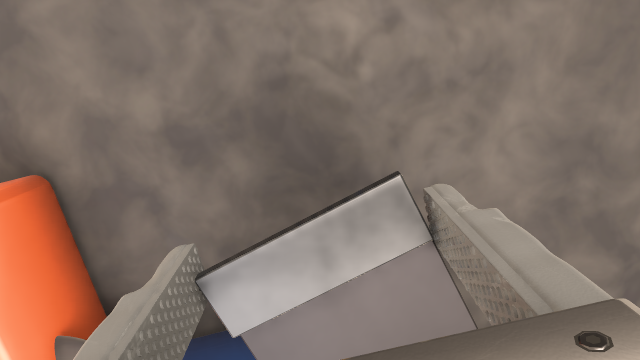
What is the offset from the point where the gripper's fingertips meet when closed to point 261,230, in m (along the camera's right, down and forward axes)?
(-0.038, 0.009, 0.121)

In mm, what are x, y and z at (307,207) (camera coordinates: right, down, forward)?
(-9, 19, 301)

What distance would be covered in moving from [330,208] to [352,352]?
0.221 feet

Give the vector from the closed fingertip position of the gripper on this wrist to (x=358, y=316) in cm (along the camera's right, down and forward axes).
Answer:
(1.8, 3.1, -0.1)

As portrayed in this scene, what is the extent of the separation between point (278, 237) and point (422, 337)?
0.077 meters

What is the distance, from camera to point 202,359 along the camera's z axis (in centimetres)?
29.2

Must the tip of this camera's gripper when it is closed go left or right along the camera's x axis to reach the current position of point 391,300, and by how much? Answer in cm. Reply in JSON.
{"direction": "right", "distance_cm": 3.2}

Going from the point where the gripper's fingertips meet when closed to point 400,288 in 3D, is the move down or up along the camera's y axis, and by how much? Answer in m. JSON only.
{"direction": "down", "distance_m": 0.019}

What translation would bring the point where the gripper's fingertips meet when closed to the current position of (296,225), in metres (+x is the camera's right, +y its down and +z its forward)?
(-0.007, -0.008, -0.016)

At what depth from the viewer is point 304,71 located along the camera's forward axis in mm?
278

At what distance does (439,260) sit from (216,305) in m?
0.091

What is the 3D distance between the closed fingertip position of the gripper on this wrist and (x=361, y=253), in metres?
0.024

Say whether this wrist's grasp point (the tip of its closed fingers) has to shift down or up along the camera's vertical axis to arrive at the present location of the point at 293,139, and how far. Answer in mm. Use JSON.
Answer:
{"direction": "up", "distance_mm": 52}

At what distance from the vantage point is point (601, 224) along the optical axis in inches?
12.11

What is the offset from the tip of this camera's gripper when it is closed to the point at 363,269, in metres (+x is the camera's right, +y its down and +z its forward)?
(0.019, 0.009, -0.013)

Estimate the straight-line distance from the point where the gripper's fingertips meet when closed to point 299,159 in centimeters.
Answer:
11.6

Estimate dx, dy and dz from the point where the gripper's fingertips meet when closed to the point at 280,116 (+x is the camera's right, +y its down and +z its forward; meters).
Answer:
(-0.023, -0.067, 0.101)

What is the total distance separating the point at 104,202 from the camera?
298 mm

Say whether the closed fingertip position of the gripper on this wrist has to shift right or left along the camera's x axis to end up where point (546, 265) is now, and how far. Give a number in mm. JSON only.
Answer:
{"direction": "right", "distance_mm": 55}

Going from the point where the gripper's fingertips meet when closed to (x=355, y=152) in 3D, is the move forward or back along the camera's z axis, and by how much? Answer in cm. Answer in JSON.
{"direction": "forward", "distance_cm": 10.8}
